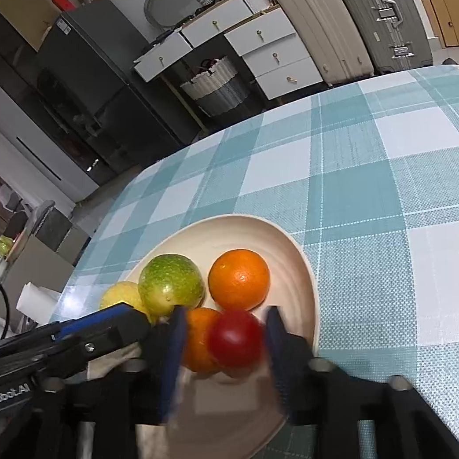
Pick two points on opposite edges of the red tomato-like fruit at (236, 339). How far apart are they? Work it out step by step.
Actual span ≈ 3.0 cm
Opposite edges: (236, 310), (236, 370)
Apparent span = 370 - 310 = 60 px
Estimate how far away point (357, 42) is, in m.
0.891
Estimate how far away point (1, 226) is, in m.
3.340
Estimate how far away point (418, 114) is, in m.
0.189
